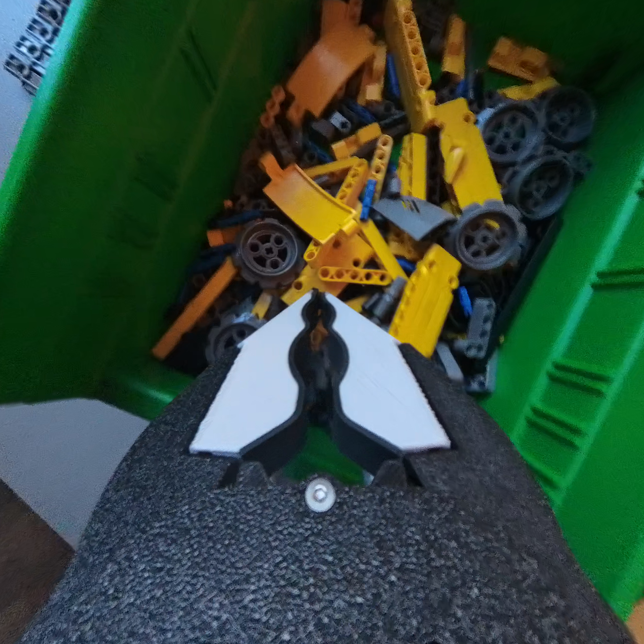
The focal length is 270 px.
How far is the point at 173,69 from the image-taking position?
96 millimetres

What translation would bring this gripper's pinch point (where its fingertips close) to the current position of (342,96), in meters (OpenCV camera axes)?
(0.013, -0.124, 0.013)

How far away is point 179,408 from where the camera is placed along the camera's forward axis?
7.3 centimetres

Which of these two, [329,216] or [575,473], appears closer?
[575,473]

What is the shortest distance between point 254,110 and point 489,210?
138mm

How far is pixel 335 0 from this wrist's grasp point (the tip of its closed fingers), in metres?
0.170

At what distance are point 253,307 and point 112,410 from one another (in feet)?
0.395

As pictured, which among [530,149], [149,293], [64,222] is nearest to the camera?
[64,222]

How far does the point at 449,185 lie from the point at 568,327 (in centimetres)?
9.6

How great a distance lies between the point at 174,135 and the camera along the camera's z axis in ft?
0.355

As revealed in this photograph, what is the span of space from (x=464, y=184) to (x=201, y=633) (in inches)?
7.66

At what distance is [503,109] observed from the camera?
153 millimetres

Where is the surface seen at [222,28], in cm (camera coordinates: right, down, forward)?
(-4.0, -11.7, 10.8)

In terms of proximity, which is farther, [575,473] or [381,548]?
[575,473]

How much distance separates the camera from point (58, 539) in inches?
37.52

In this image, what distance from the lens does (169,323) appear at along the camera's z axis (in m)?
0.156

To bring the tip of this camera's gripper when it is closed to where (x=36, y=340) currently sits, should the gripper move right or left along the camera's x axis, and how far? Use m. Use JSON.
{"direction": "left", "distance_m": 0.097}

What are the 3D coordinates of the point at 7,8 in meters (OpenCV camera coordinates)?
(-0.188, -0.187, 0.161)

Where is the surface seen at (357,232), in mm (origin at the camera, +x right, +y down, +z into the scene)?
(20, -51, 155)

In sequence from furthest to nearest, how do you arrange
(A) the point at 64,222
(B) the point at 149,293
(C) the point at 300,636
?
(B) the point at 149,293
(A) the point at 64,222
(C) the point at 300,636

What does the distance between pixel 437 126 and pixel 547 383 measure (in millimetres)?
149

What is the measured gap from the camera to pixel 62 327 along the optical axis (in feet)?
0.323

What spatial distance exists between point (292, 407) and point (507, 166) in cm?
18.6

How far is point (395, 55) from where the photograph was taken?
156 millimetres

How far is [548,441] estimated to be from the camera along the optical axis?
117mm

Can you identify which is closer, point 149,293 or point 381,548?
point 381,548

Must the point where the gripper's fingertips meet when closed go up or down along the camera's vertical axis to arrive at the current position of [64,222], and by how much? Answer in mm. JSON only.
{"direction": "up", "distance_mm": 17}
